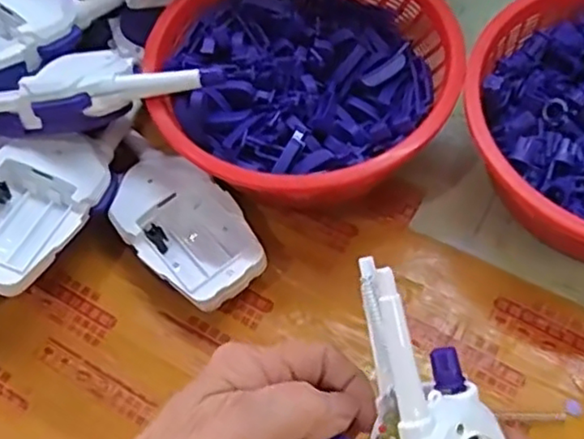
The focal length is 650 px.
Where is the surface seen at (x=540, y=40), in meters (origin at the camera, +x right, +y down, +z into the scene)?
(0.151, -0.109, 0.389)

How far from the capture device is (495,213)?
40.2cm

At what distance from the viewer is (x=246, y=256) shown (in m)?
0.366

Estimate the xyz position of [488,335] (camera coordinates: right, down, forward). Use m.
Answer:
(0.111, 0.065, 0.366)

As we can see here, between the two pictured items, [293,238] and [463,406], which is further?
[293,238]

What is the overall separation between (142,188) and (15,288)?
0.092m

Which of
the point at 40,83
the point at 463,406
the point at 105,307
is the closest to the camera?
the point at 463,406

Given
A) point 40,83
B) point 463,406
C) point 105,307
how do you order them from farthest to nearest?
point 105,307, point 40,83, point 463,406

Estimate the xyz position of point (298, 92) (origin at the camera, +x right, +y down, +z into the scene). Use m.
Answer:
(0.004, -0.076, 0.389)

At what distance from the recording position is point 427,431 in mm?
250

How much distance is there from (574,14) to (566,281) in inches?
6.39

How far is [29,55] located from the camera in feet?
1.275

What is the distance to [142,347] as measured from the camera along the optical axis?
0.384 meters

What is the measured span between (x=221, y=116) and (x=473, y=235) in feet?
0.557

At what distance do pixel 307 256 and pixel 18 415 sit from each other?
0.612 feet

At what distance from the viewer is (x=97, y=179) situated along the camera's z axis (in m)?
0.384

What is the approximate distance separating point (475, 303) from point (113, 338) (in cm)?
21.3

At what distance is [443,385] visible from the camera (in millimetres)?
282

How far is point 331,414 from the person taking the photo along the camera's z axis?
27.5 centimetres

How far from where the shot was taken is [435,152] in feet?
1.394

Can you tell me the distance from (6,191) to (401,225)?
23.6cm

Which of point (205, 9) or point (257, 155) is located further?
point (205, 9)
